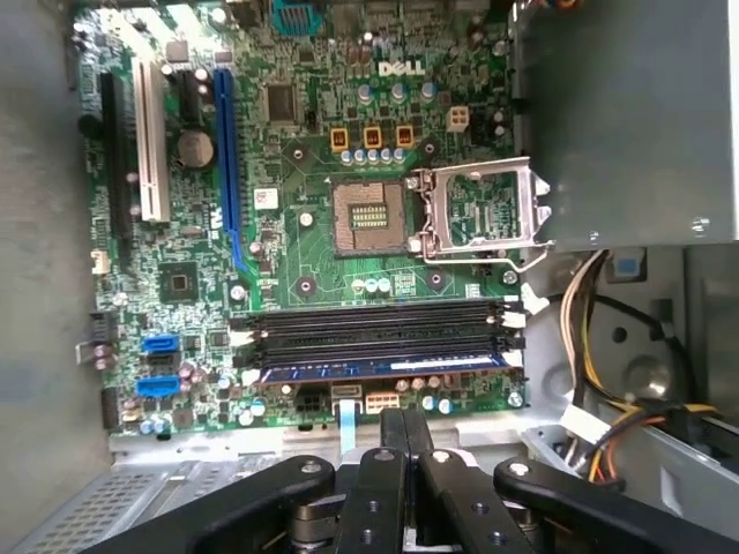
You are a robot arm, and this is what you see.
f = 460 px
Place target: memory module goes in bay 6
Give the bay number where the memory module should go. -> The memory module should go in bay 6.
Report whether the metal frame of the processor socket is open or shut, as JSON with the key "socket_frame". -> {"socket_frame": "open"}
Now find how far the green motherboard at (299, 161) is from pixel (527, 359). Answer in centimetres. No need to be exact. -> 18 cm
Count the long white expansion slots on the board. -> Just one
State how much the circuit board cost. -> Can't tell from the photo
